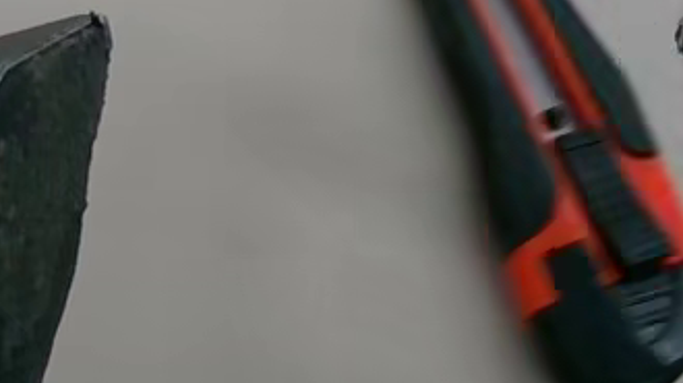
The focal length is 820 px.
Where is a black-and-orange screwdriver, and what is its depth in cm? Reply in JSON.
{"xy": [601, 255], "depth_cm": 15.6}
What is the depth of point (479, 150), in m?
0.181
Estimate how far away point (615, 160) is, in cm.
17.0
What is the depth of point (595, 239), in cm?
15.9
